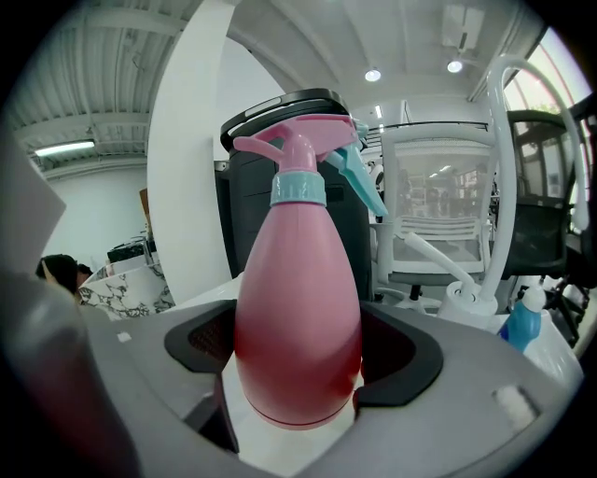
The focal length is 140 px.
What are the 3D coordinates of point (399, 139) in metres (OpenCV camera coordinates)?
(0.296, -0.280, 0.321)

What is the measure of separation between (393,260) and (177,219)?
744mm

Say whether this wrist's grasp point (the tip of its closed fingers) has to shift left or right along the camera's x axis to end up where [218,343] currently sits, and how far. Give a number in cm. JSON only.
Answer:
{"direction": "left", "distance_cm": 3.1}

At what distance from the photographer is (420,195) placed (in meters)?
0.380

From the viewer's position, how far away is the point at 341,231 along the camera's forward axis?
0.411 meters

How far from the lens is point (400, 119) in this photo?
140.66 inches

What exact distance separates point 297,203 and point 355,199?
1.271ft

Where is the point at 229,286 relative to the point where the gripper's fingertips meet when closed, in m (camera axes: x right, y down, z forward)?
(-0.172, 0.081, 0.219)

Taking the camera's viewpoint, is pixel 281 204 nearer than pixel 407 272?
Yes

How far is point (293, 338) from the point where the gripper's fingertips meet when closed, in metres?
0.060

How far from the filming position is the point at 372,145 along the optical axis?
4.296m

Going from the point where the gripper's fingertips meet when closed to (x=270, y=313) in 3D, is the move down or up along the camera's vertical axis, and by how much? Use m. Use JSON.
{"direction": "up", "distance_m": 0.022}

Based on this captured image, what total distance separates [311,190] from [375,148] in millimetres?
5779

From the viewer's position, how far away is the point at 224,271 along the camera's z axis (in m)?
0.513

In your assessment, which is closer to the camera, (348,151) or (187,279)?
(348,151)

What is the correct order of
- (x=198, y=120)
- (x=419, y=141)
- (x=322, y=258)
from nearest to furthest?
1. (x=322, y=258)
2. (x=419, y=141)
3. (x=198, y=120)

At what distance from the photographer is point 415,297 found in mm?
595

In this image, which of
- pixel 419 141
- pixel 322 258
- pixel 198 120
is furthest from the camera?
pixel 198 120

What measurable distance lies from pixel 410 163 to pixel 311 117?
0.462 metres

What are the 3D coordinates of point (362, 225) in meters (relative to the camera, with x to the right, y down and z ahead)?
(0.196, -0.026, 0.421)

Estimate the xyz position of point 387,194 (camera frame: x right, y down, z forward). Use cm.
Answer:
(30.1, -13.4, 43.0)

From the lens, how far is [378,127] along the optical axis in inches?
161.51

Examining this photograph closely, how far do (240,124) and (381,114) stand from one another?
240.10 inches

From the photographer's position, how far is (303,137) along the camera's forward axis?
0.067 m

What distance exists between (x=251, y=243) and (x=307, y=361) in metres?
0.505

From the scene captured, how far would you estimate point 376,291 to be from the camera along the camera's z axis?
82.4 centimetres

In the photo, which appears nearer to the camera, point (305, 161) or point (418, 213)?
point (305, 161)
